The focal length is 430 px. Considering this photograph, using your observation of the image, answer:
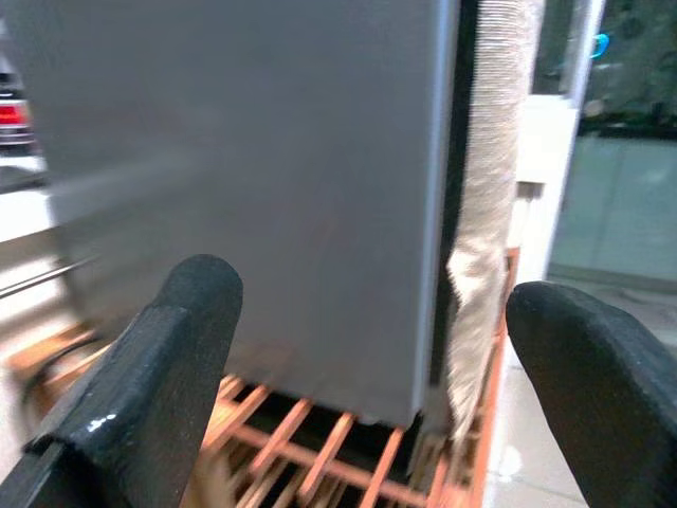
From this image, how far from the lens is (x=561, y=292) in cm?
8.7

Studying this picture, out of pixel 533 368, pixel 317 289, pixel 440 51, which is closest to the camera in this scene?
pixel 533 368

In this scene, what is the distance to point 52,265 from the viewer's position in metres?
0.46

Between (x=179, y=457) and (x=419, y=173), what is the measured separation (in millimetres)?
226

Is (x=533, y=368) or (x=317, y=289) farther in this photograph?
(x=317, y=289)

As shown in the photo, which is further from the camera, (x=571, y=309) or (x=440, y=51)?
(x=440, y=51)

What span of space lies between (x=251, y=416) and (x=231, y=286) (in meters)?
0.35

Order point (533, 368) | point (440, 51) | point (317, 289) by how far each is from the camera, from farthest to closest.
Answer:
point (317, 289) → point (440, 51) → point (533, 368)

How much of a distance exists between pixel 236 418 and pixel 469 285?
9.36 inches

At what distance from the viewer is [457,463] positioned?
0.35 meters

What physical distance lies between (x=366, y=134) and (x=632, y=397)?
0.23m

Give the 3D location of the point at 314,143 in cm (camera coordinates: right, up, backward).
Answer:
(-2.2, 7.6, -28.6)

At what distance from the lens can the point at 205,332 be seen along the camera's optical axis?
0.258 ft

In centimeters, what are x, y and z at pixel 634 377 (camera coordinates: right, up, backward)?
(4.2, -1.7, -6.4)

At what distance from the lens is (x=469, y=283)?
30.5 cm

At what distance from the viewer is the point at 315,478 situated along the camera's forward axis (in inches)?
13.00

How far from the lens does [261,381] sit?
40.2 cm

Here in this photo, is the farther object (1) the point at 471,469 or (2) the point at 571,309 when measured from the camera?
(1) the point at 471,469

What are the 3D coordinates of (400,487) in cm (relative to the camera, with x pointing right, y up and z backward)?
(4.0, -17.7, -33.7)

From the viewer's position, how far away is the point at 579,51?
991 mm

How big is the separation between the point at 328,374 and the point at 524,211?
522 millimetres

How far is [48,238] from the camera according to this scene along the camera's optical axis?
44.7 centimetres

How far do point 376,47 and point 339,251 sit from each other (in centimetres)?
13.4
